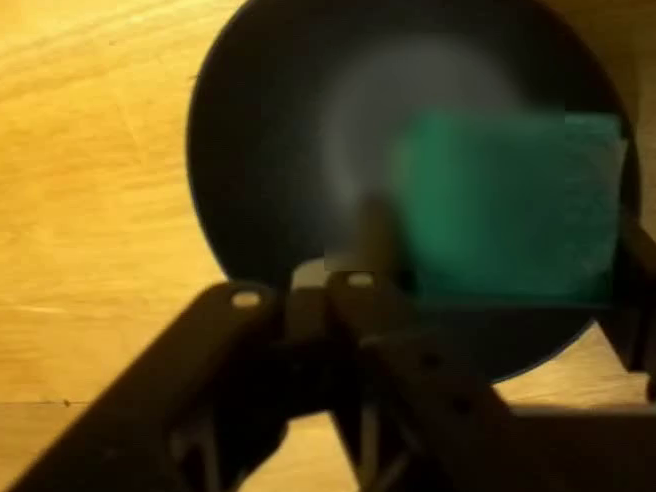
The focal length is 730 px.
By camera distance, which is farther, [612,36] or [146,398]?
[612,36]

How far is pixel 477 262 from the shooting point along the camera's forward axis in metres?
0.14

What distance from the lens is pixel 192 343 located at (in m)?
0.11

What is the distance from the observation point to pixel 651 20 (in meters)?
0.27

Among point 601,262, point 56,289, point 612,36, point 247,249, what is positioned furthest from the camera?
point 56,289

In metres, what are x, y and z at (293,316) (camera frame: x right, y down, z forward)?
(-0.006, 0.012, 0.123)

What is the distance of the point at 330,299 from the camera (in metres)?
0.12

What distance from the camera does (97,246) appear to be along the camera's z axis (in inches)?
16.60

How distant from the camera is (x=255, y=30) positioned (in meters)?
0.28

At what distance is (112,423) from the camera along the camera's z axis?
0.300 ft

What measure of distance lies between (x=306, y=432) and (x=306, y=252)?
5.21 inches

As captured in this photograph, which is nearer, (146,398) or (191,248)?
(146,398)

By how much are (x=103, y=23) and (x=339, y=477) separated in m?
0.28

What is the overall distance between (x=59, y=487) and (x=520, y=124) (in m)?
0.10

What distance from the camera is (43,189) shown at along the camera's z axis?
421 millimetres

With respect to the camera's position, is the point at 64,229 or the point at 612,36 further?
the point at 64,229

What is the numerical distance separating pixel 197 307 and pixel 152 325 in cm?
32.4

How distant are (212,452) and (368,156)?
0.23 m

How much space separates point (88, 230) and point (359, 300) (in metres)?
0.33

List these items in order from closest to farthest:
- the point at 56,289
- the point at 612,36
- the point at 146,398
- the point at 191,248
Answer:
the point at 146,398
the point at 612,36
the point at 191,248
the point at 56,289

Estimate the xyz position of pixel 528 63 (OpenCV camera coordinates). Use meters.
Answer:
(0.078, -0.071, 0.278)

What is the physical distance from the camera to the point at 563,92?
0.27 metres

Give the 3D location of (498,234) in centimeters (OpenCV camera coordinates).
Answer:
(3.4, -0.2, 14.3)
